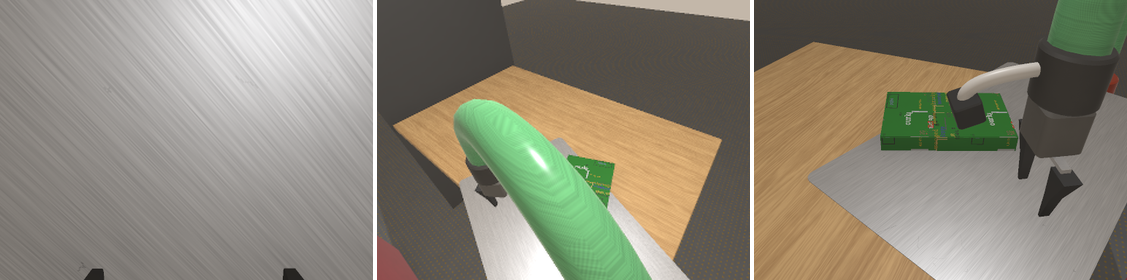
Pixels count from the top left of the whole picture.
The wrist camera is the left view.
The distance between the lens and point (340, 188) is 15.0 cm.
The actual distance between point (353, 177) and point (119, 105) is close to 8.3 cm.
Point (267, 77) and point (36, 82) sit about 7.4 cm from each other.
Along the camera's viewing axis, point (29, 31) is 13.1 cm out.
The camera sees point (119, 105) at a depth of 13.9 cm.
From the lens, point (353, 177) is about 14.9 cm away.
